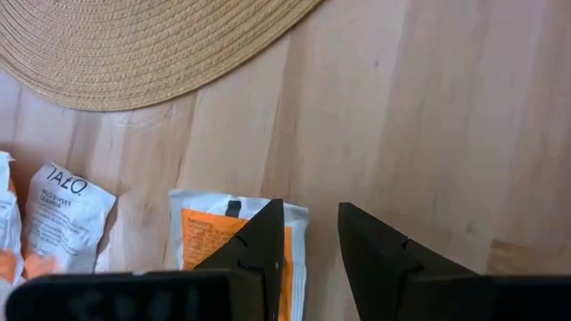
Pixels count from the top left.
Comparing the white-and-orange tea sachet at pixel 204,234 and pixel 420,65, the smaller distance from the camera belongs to pixel 420,65.
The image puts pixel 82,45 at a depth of 6.6 inches.
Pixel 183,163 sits 5.8 inches from the camera.
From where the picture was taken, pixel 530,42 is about 4.0 inches away.
